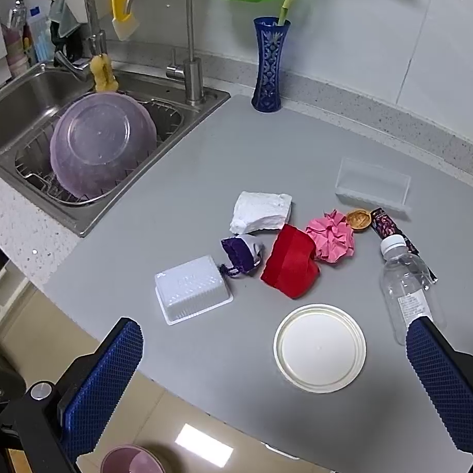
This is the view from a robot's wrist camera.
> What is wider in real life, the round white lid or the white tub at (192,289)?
the round white lid
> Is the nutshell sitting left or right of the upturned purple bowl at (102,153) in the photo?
right
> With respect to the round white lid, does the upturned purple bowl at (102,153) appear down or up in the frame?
up
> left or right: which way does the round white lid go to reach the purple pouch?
left
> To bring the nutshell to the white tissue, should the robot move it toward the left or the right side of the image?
left
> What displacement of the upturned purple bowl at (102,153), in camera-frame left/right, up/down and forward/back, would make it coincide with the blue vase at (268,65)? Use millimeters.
right: 265 mm / up: 159 mm / forward: 48 mm
